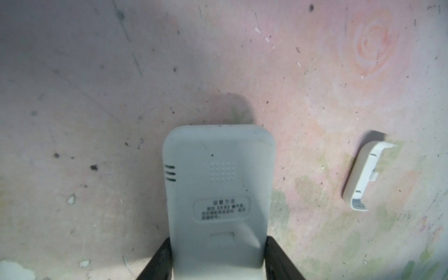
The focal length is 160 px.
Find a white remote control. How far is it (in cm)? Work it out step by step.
Position in the image: (218, 181)
Endpoints: (166, 202), (270, 202)
Apparent size = 270 - 166 = 104 px
True size ~ 5.0 cm
Depth = focal length * true size / apparent size = 160 * 5.0 / 104 = 7.7 cm
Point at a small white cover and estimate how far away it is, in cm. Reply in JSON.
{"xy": [363, 174], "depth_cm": 12.9}
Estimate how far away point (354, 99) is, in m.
0.108
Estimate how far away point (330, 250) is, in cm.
15.0
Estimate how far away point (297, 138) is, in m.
0.103
